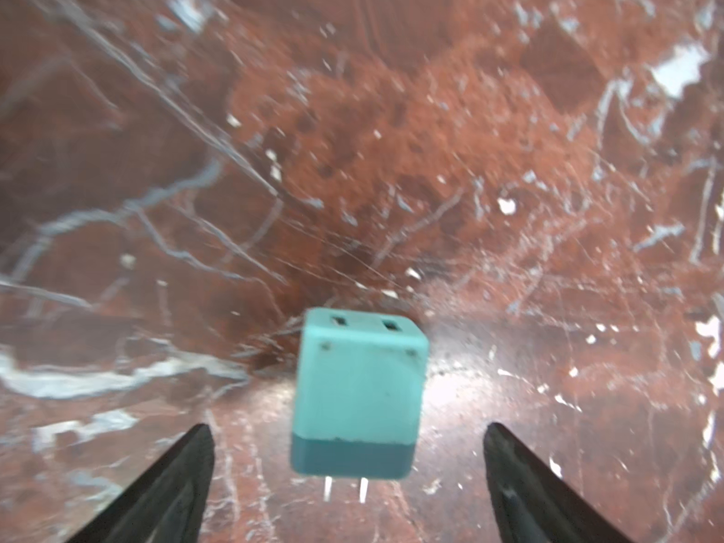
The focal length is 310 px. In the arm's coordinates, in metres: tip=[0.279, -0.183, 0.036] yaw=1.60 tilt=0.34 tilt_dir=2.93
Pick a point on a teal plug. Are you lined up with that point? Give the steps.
Teal plug: at (358, 397)
Where the gripper would land: (345, 434)
Error right in the picture ≈ 0.003 m
Error up in the picture ≈ 0.012 m
Picture right, in the arm's axes = (cos(yaw), sin(yaw)) = (cos(1.60), sin(1.60)) = (-0.029, 1.000)
Picture up, in the arm's axes = (-sin(yaw), cos(yaw)) = (-1.000, -0.029)
Move = error right × picture right + error up × picture up = 0.003 × (-0.029, 1.000) + 0.012 × (-1.000, -0.029) = (-0.012, 0.003) m
Goal = tip + move = (0.279, -0.183) + (-0.012, 0.003) = (0.267, -0.180) m
Length of the move = √((-0.012)² + 0.003²) = 0.012 m
Lined up (within 0.02 m)? 0.012 < 0.02, so yes
